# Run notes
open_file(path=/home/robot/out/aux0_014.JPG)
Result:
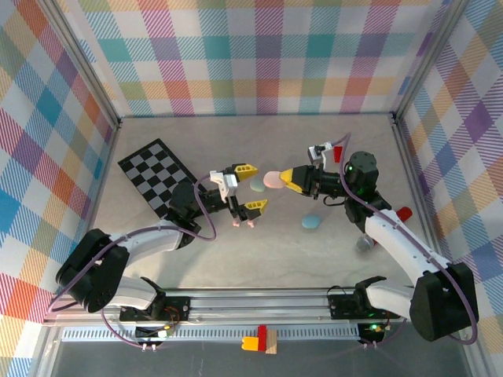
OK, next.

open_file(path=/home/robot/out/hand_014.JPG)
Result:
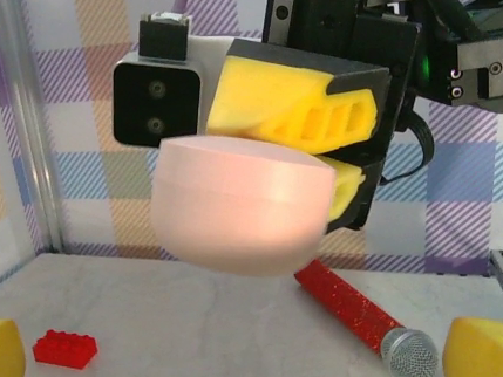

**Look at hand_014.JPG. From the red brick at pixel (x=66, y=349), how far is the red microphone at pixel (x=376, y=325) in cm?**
approximately 33.6 centimetres

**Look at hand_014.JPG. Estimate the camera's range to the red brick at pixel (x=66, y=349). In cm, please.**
approximately 50.3 centimetres

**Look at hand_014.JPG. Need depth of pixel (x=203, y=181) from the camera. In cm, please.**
approximately 11.0 centimetres

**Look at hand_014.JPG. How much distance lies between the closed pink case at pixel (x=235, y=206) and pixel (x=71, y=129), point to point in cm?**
approximately 75.1 centimetres

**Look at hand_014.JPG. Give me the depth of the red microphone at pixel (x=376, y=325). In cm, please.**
approximately 48.2 centimetres

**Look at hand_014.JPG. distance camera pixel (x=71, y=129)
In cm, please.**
approximately 78.4 centimetres

